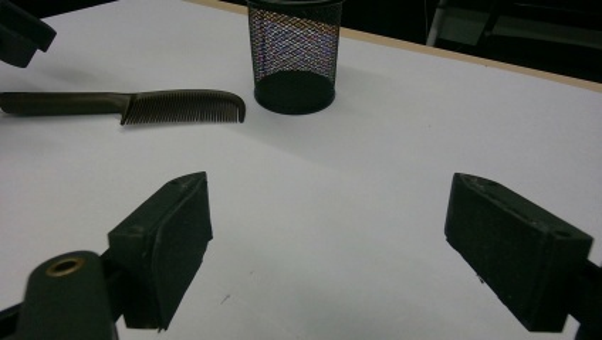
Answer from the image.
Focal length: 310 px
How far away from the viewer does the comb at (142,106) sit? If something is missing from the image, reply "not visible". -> 28.2 cm
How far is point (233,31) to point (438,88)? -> 29.5 cm
